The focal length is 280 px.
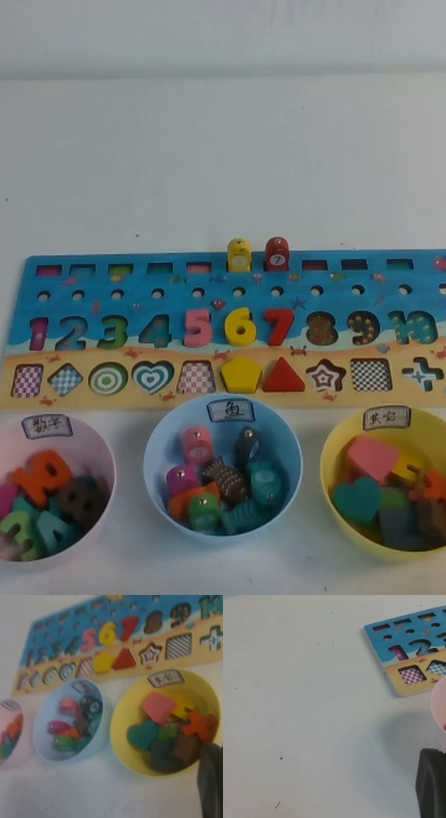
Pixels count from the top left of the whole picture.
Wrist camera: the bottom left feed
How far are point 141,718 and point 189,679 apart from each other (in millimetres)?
75

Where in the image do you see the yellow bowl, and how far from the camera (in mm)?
(122,734), 325 mm

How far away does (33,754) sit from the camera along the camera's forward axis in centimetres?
45.0

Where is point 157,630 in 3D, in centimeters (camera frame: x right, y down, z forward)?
(6.5, -10.8, 40.0)

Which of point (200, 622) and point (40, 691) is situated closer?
point (200, 622)

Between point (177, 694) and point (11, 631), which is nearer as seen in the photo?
point (177, 694)

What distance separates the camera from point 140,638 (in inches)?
16.21

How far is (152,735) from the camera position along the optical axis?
309mm

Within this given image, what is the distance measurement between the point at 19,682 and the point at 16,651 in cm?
9.1

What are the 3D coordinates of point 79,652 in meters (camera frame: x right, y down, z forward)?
(-0.055, -0.093, 0.481)

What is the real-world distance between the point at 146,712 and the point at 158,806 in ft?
0.356

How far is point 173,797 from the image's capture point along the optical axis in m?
0.298

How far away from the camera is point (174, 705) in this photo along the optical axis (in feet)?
1.027

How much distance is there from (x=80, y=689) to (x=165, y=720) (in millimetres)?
143

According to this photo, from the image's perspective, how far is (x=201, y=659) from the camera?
1.118 ft

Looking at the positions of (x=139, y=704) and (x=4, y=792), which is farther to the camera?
(x=4, y=792)

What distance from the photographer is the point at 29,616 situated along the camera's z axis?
24.80 inches

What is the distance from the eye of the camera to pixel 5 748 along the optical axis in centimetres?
47.2
